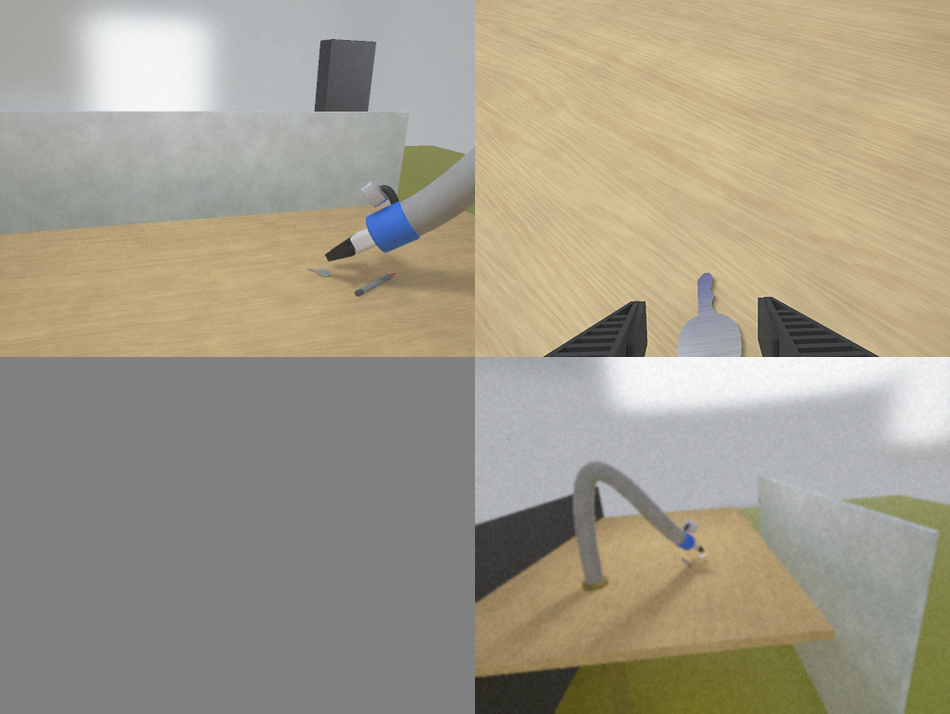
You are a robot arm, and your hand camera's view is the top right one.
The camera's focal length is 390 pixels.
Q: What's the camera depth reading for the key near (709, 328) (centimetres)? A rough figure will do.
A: 15 centimeters
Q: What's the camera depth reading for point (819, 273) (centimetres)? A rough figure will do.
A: 17 centimeters
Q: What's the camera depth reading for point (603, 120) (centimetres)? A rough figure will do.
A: 27 centimeters
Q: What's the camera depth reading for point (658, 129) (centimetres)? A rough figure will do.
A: 25 centimeters
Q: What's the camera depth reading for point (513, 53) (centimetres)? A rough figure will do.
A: 37 centimeters
